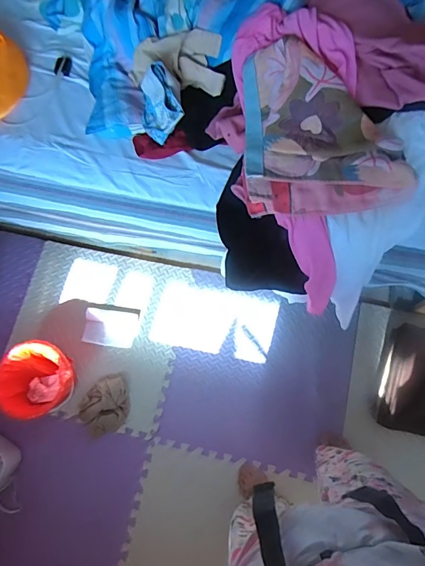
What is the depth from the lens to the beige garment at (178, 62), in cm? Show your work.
Edges: (131, 76), (224, 76)
Physical size parallel to the image plane ≈ 23.4 cm
Size in pixels = 224 - 131 = 93 px
Focal length ≈ 400 px
Depth = focal length · physical size / size in pixels = 400 · 23.4 / 93 = 100.6 cm
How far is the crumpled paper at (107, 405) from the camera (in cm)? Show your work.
Edges: (104, 376), (103, 434)
Physical size parallel to the image plane ≈ 18.9 cm
Size in pixels = √((104 - 103)² + (434 - 376)²) = 58 px
Depth = focal length · physical size / size in pixels = 400 · 18.9 / 58 = 130.3 cm
